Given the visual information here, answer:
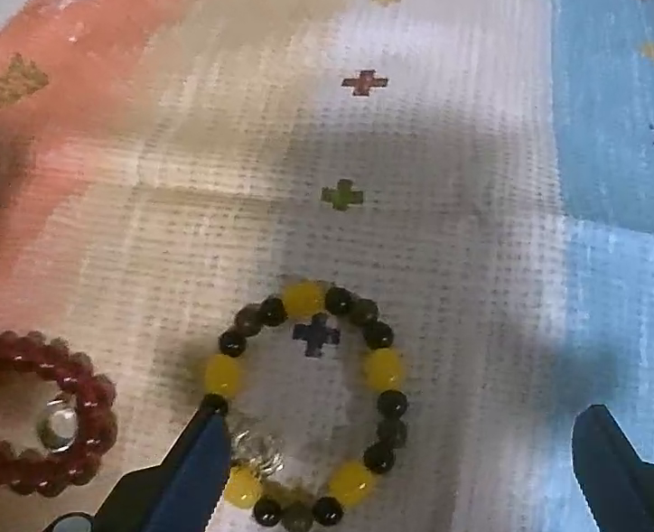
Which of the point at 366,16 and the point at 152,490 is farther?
the point at 366,16

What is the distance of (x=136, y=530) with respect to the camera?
0.256 feet

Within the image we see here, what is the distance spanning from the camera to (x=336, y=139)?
222 millimetres

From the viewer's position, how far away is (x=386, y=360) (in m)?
0.18

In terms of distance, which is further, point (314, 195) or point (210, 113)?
point (210, 113)

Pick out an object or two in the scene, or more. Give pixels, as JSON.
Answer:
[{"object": "red bracelet", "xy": [25, 345]}]

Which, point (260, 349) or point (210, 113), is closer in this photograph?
point (260, 349)

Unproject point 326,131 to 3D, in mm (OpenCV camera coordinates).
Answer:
(-1, -55, 224)

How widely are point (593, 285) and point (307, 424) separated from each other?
0.369 feet

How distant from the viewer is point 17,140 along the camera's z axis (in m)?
0.24

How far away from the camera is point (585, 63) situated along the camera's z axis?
232 mm

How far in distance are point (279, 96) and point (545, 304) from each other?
141 millimetres

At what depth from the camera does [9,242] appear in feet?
0.71

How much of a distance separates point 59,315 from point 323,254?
10.8 cm

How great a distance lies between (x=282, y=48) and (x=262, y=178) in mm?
73

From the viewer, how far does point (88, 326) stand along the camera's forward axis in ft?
0.65

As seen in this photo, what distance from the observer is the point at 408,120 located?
0.730 ft

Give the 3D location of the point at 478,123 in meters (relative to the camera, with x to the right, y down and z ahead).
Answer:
(0.062, -0.060, 0.219)
